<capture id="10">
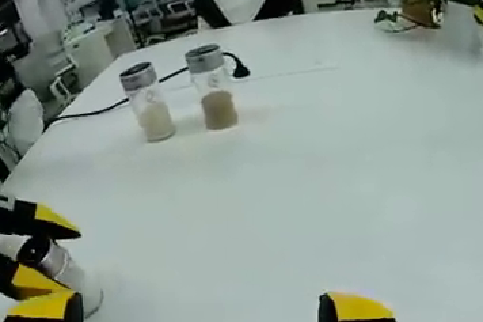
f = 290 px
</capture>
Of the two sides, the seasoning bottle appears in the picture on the left.
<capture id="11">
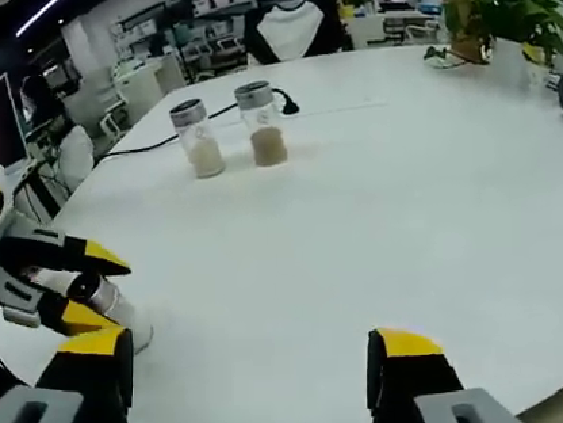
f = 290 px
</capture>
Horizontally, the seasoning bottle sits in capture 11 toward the left.
